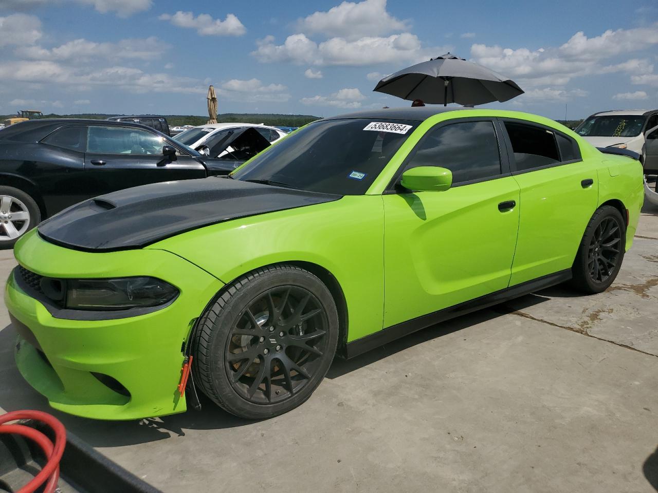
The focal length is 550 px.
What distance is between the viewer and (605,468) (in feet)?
7.32

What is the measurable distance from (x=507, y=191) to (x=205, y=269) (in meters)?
2.03

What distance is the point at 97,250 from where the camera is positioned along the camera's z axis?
2.25 meters

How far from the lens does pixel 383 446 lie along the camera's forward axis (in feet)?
7.75

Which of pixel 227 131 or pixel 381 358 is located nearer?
pixel 381 358

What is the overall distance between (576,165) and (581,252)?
651mm

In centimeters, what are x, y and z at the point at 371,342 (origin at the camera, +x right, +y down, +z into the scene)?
(23, 51, 290)

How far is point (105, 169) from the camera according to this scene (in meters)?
6.13

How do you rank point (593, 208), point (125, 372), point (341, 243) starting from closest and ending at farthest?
point (125, 372), point (341, 243), point (593, 208)

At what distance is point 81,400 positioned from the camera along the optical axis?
228 centimetres

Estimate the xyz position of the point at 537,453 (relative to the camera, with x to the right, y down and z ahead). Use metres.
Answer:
(0.89, 0.88, 2.32)

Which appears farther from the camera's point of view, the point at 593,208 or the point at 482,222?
the point at 593,208

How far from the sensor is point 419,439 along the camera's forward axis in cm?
242

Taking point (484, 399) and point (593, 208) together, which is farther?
point (593, 208)

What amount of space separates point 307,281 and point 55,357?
109 centimetres

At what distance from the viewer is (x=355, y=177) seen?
2982 millimetres

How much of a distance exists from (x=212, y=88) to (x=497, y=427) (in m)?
16.3

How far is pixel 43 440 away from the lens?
211cm

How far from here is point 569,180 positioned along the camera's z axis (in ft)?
12.6

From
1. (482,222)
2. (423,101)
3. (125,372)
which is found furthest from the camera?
(423,101)

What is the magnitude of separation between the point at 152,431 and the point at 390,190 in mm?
1666

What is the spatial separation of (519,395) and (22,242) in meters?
2.63

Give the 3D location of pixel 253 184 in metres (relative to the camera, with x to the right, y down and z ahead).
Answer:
(-0.44, -0.36, 3.14)
